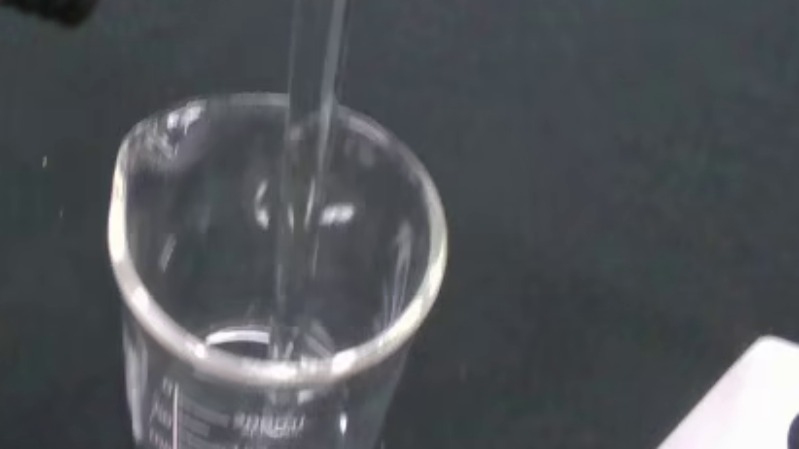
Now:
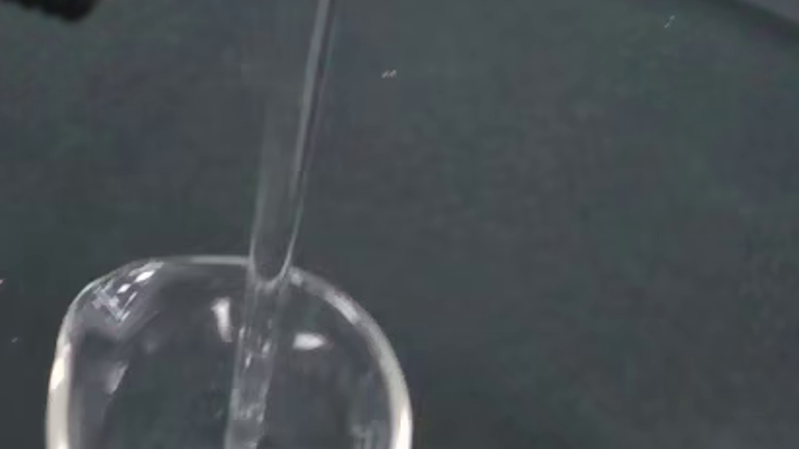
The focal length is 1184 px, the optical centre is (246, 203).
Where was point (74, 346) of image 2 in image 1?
[129, 180]
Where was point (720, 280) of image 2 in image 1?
[737, 151]
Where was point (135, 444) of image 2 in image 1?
[185, 287]
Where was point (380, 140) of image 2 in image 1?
[407, 28]
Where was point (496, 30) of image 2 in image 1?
out of view
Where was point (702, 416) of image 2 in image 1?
[720, 273]
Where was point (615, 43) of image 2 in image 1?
out of view
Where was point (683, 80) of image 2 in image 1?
out of view
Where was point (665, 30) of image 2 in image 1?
out of view
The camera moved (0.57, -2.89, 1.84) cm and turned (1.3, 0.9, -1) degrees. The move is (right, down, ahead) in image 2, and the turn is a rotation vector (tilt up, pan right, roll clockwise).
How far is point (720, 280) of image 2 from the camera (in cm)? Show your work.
Same point in image 1: (737, 151)
Lens distortion: small
Corrected for the turn = (737, 151) rotated by (-1.3, -0.9, 1) degrees = (716, 186)
Disparity in y = 186 - 280 = -94 px
Pixels from centre = 186 - 203 = -17 px
Depth = (focal length * move down - pixels from centre * move ahead) / disparity = (1184 * (-2.89) - (-17) * 1.84) / (-94) = (-3421.76 - (-31.28)) / (-94) = -3390.48 / (-94) = 36.1 cm
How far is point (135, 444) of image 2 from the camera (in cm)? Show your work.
Same point in image 1: (185, 287)
Lens distortion: small
Corrected for the turn = (185, 287) rotated by (-1.3, -0.9, 1) degrees = (165, 313)
Disparity in y = 313 - 444 = -131 px
Pixels from centre = 313 - 203 = 110 px
Depth = (focal length * move down - pixels from centre * move ahead) / disparity = (1184 * (-2.89) - 110 * 1.84) / (-131) = (-3421.76 - 202.4) / (-131) = -3624.16 / (-131) = 27.7 cm
